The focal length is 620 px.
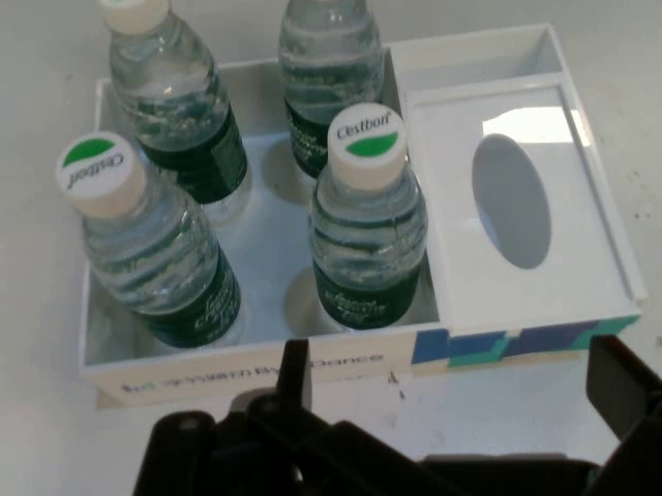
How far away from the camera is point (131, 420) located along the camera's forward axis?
398 millimetres

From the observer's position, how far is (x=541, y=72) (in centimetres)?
43.2

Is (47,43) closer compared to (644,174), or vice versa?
(644,174)

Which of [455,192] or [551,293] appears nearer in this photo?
[551,293]

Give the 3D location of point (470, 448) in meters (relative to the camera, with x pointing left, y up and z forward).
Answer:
(-0.083, -0.121, 0.377)

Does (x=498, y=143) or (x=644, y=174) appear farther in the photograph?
(x=644, y=174)

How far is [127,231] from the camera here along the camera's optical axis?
0.272 m

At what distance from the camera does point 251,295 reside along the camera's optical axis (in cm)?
42.8

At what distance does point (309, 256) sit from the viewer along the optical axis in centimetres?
43.8

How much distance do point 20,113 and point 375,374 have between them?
36.3 centimetres

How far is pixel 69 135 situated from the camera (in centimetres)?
50.4

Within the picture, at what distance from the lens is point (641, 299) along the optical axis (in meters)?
0.328

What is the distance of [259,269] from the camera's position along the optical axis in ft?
1.432

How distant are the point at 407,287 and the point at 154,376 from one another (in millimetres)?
148

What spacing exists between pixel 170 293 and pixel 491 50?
27.2cm

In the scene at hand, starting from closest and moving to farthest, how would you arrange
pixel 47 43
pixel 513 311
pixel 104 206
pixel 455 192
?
1. pixel 104 206
2. pixel 513 311
3. pixel 455 192
4. pixel 47 43

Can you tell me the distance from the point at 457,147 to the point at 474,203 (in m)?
0.040

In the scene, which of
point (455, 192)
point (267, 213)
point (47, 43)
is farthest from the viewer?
point (47, 43)

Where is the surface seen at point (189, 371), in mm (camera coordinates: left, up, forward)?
(79, -69, 348)

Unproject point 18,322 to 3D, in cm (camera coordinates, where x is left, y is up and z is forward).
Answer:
(21.6, -5.2, 43.4)

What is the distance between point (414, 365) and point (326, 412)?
0.063 meters

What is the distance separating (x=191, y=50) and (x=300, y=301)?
0.176 m

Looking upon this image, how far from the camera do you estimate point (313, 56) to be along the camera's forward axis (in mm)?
335
